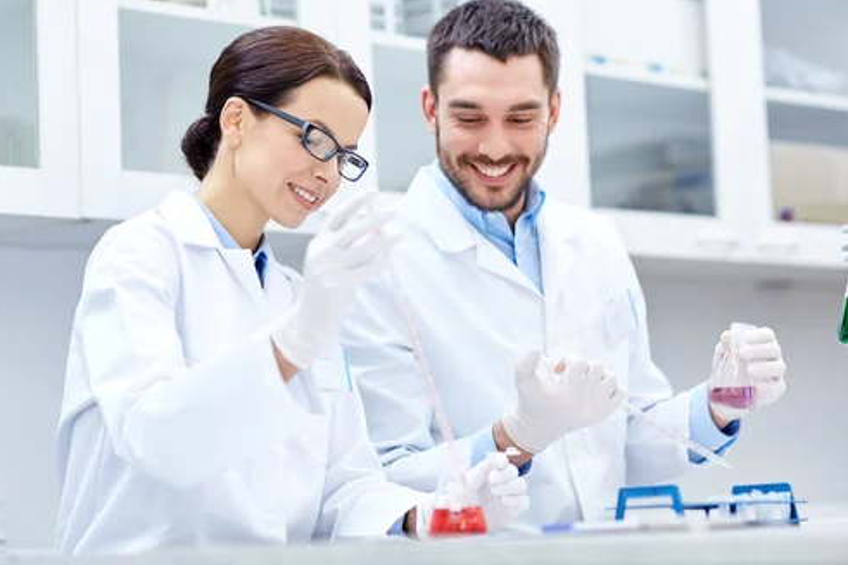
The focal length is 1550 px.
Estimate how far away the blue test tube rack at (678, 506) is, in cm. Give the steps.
Edge pixels: (617, 498), (797, 503)
Actual size ≈ 21.5 cm
Apparent size = sqrt((797 - 617)^2 + (503 - 498)^2) = 180 px
Depth = focal length * actual size / apparent size = 1550 * 21.5 / 180 = 185.1 cm
